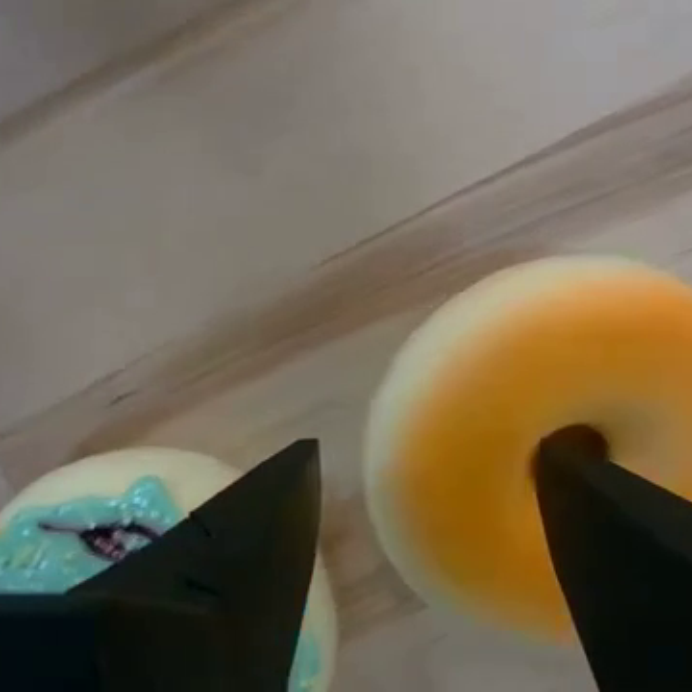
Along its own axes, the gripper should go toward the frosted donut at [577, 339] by 0.9 inches to the right and 0.8 inches up.
